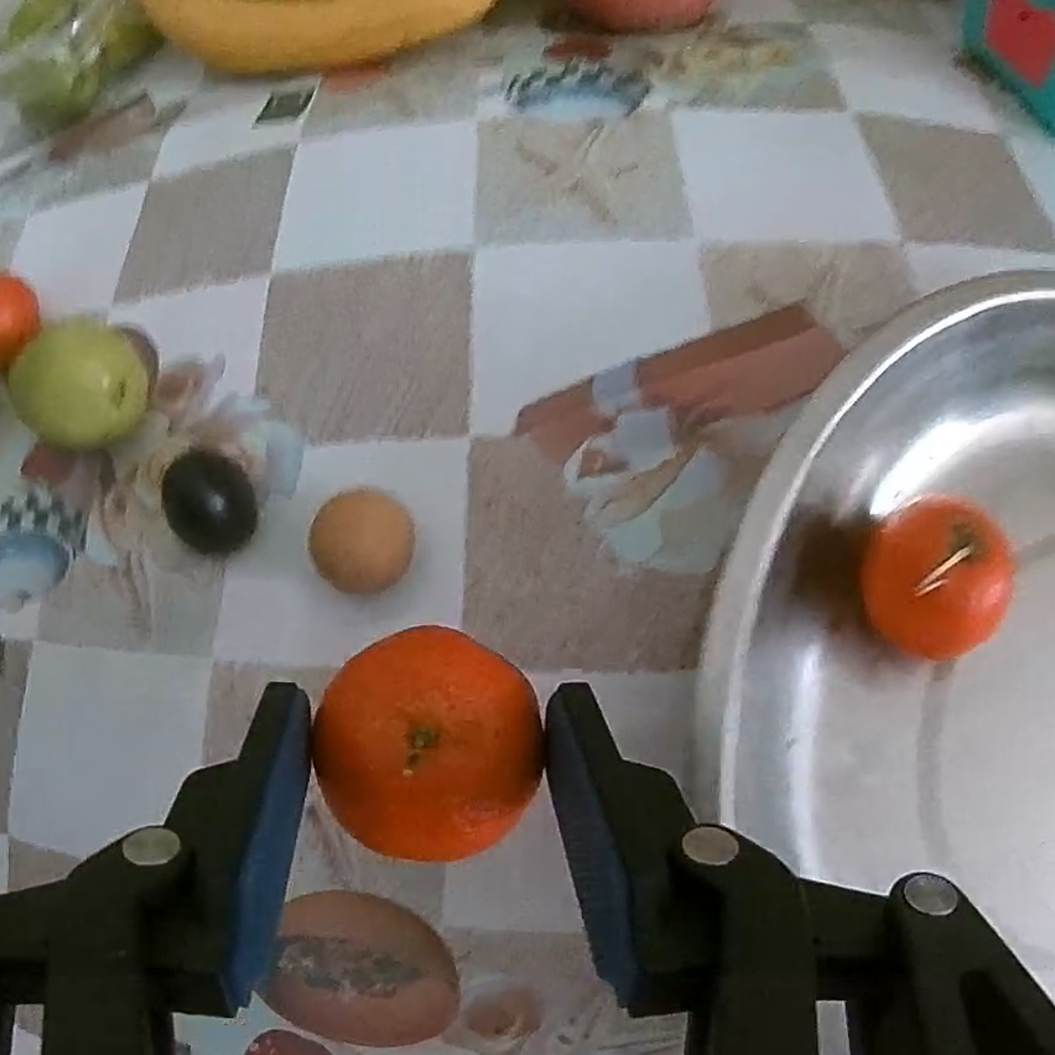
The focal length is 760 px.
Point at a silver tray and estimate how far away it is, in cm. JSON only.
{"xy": [1032, 399], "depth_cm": 15.6}
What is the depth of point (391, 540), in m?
0.18
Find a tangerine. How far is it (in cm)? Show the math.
Location: (426, 728)
Edge pixels: (330, 682), (523, 811)
Size in the image = sqrt((523 - 330)^2 + (811 - 682)^2) = 232 px
Real size: about 3.7 cm
Depth = focal length * real size / size in the image = 760 * 3.7 / 232 = 12.1 cm
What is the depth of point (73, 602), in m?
0.22
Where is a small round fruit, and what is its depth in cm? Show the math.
Location: (364, 533)
Edge pixels: (308, 541), (414, 541)
Size in the image = 414 - 308 = 106 px
Real size: about 2.5 cm
Depth = focal length * real size / size in the image = 760 * 2.5 / 106 = 17.9 cm
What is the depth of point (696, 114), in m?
0.22
